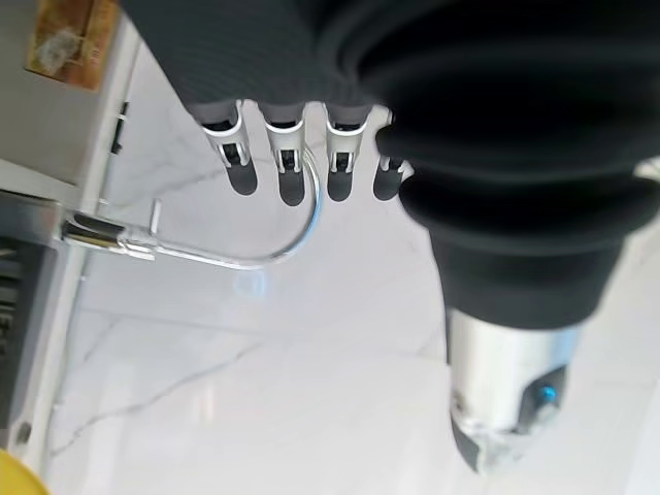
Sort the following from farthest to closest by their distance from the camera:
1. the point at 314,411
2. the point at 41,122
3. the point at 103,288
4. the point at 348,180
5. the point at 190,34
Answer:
the point at 314,411
the point at 103,288
the point at 41,122
the point at 348,180
the point at 190,34

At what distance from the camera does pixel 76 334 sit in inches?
19.67

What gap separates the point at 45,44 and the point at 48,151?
122mm

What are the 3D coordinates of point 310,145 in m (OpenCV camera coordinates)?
(-0.048, -0.227, 0.606)

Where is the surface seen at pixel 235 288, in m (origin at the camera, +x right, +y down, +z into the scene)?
(-0.186, 0.043, 0.588)

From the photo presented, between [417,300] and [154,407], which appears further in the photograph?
[417,300]

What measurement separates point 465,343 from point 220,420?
2.125 ft

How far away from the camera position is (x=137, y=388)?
1.786 feet

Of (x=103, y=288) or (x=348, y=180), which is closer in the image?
(x=348, y=180)

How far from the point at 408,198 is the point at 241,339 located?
1.937 ft

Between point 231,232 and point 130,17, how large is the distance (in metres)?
0.529

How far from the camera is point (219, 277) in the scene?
575 mm

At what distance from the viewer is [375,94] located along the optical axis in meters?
0.063

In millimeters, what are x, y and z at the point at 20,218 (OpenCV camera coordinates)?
(-330, -49, 329)

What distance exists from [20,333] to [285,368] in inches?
16.06

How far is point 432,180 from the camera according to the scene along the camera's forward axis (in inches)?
2.47

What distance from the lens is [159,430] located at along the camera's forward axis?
1.856 ft

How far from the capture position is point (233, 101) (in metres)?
0.096

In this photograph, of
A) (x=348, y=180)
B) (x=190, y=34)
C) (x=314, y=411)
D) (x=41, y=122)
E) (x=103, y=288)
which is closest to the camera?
(x=190, y=34)

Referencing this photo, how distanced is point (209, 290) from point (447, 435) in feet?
2.317

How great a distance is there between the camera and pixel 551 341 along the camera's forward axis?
6.6cm

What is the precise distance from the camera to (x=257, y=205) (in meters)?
0.585
